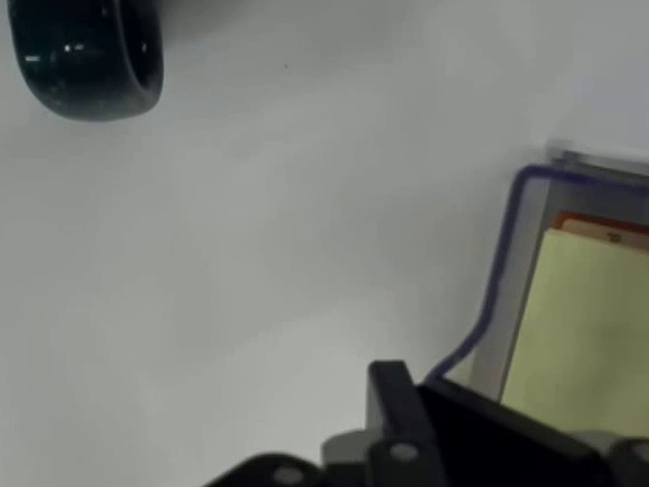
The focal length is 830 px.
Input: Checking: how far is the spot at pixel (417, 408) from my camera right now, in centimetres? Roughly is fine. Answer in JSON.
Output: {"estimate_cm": 14}
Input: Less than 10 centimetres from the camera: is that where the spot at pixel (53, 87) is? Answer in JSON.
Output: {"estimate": false}
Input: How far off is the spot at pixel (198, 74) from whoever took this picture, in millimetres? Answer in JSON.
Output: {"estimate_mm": 268}
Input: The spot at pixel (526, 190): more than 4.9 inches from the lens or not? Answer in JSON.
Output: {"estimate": true}
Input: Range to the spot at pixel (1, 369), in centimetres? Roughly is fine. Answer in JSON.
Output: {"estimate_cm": 28}
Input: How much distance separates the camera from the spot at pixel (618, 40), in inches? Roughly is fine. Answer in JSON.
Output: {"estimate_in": 11}
